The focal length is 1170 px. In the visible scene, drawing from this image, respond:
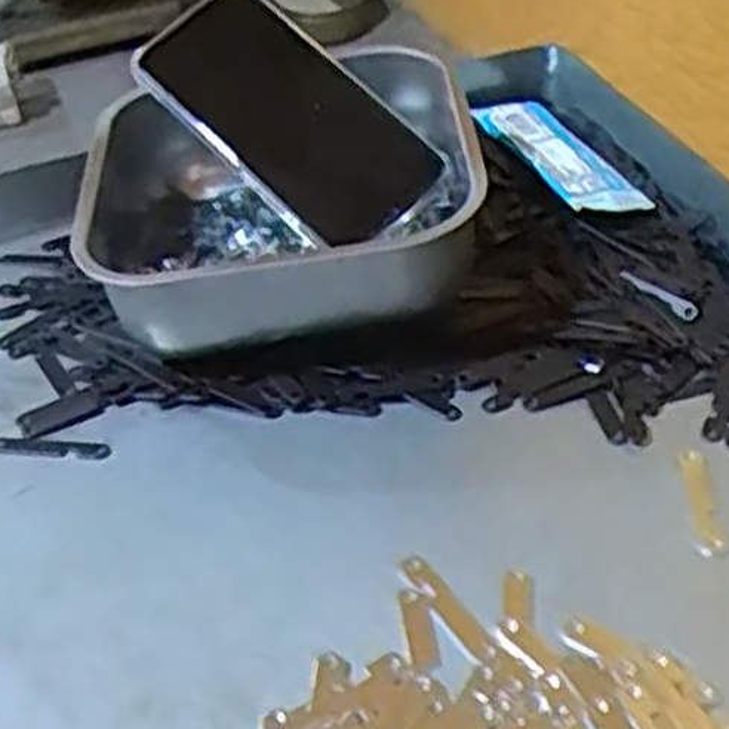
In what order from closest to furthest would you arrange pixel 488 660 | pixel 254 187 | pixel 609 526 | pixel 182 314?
pixel 488 660
pixel 609 526
pixel 182 314
pixel 254 187

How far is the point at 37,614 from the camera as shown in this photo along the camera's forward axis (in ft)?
1.39

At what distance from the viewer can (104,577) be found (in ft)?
1.42

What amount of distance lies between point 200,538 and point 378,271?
13.0cm

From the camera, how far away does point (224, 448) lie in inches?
19.19

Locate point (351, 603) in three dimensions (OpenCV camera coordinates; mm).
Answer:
(-4, 85, 414)

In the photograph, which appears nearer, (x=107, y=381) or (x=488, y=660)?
(x=488, y=660)

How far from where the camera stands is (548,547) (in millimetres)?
431

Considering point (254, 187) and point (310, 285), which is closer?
point (310, 285)

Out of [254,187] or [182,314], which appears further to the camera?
[254,187]

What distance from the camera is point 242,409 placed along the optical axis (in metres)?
0.50

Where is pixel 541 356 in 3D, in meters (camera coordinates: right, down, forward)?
(0.078, -0.004, 0.510)

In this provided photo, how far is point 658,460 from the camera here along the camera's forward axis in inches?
18.32

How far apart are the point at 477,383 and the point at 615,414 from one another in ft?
0.20

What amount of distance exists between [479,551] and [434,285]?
0.13 m

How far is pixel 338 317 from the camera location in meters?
0.50

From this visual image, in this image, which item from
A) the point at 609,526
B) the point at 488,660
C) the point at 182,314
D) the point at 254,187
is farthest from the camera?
the point at 254,187

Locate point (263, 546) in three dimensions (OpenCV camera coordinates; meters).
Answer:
(-0.038, 0.068, 0.440)

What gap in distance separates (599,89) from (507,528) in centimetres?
32.5

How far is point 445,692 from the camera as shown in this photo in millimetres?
387

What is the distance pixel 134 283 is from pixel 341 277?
0.277 feet

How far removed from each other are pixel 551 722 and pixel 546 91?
0.41 m

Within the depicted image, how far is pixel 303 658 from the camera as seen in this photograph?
402 mm
